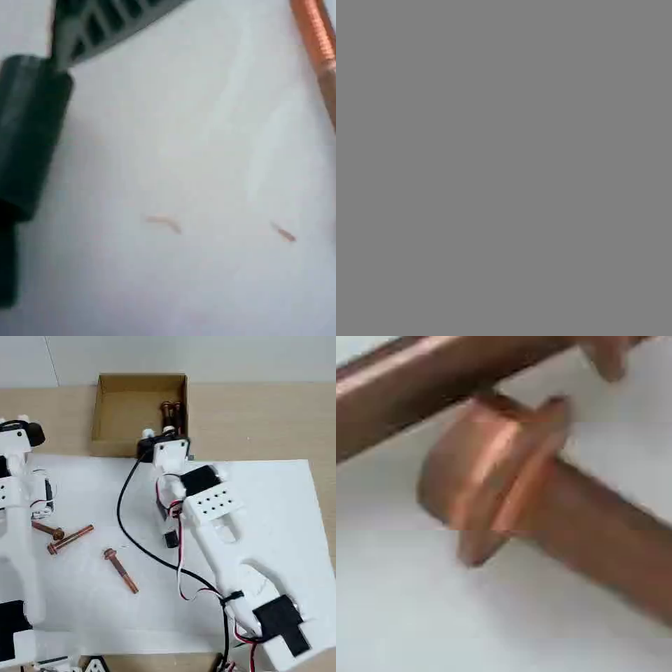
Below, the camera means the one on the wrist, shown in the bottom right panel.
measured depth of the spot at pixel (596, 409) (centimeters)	18.9
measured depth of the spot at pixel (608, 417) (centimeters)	19.1
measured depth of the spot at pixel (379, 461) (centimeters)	18.6
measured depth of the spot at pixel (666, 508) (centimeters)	20.6
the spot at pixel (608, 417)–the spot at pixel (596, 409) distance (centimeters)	0.4
